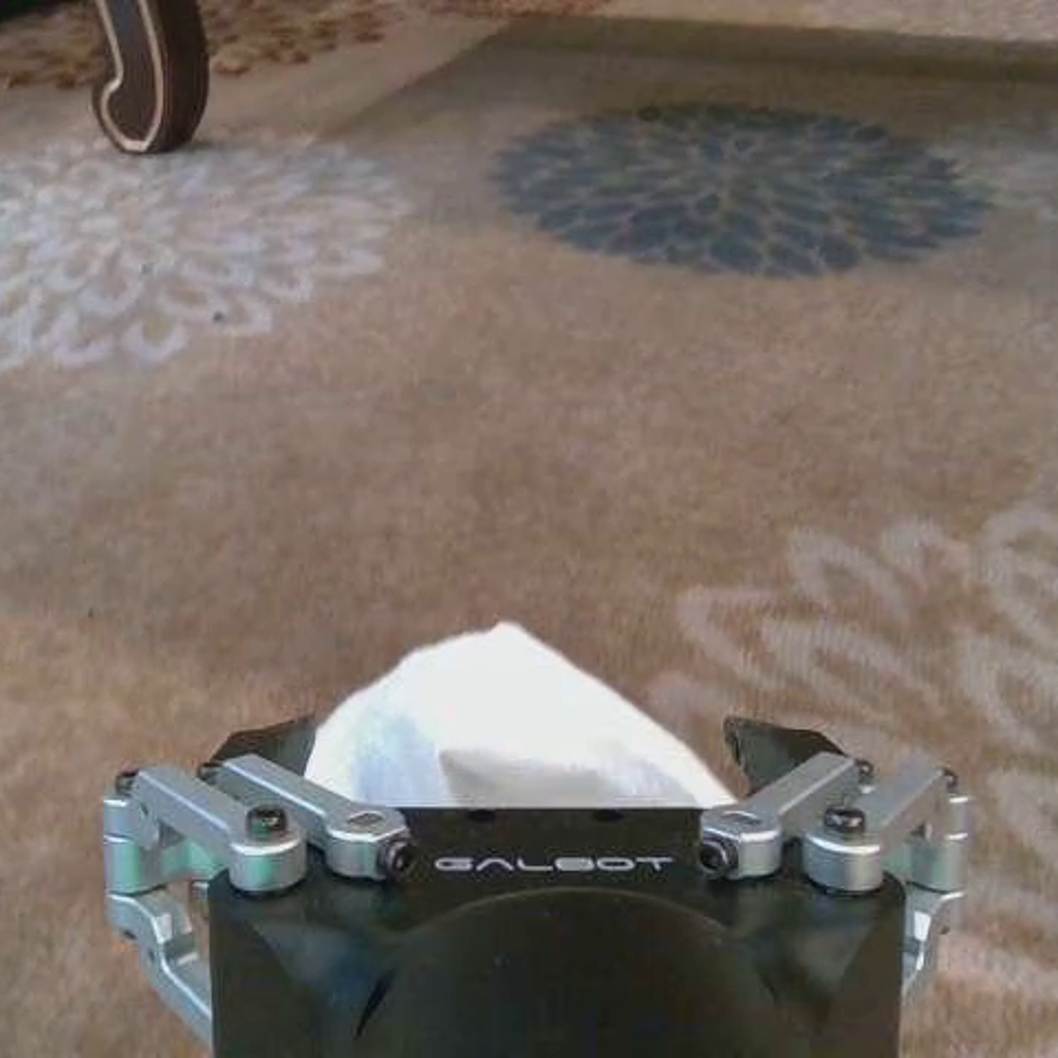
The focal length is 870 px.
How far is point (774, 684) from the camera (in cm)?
29.8
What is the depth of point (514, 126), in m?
0.776
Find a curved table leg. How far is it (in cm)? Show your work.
Location: (150, 98)
Edges: (106, 77), (206, 77)
Apparent size = 206 - 106 = 100 px
Real size: about 8.2 cm
Depth = focal length * real size / apparent size = 870 * 8.2 / 100 = 71.3 cm
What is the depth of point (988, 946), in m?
0.230
